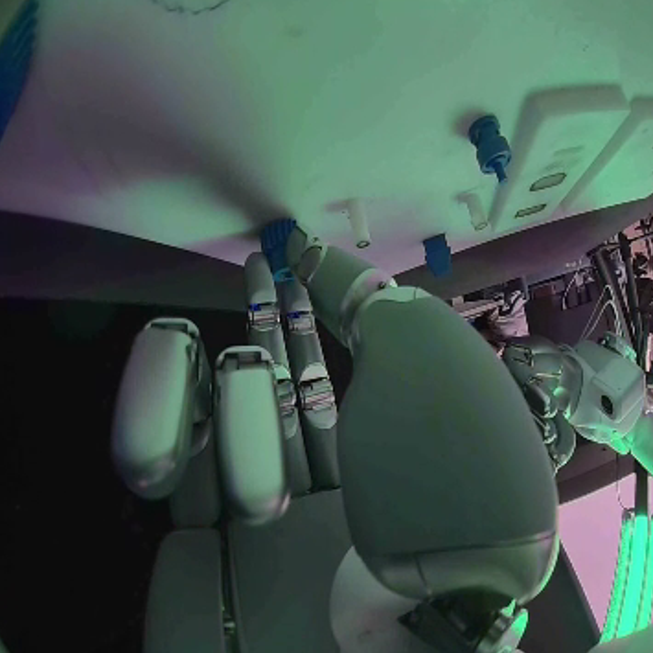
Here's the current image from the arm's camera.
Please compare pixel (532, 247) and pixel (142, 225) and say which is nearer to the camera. pixel (142, 225)
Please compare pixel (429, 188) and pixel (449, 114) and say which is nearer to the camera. pixel (449, 114)
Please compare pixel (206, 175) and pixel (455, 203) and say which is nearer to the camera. pixel (206, 175)
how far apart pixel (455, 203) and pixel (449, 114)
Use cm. 7.0 cm
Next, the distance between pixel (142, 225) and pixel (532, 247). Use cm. 39.4 cm
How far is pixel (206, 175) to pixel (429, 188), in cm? 10.4 cm
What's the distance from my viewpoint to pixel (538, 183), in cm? 10.0 cm
